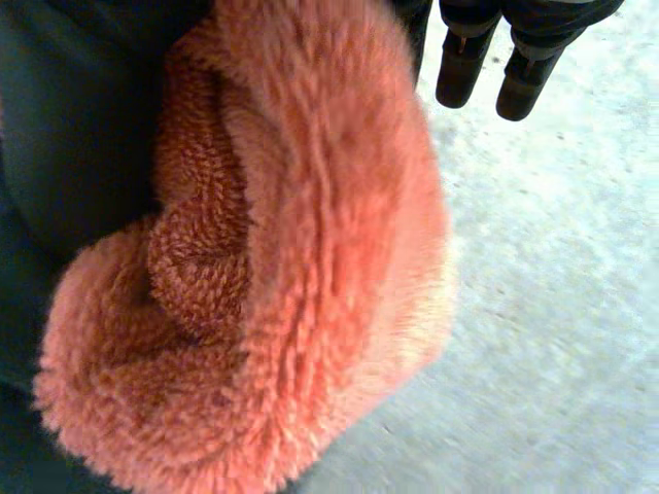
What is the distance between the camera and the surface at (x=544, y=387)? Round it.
25 inches
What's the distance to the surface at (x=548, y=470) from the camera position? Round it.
27 inches
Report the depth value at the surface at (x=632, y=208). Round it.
22 inches
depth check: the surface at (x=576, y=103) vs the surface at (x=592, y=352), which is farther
The surface at (x=592, y=352)
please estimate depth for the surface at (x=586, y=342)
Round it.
24 inches
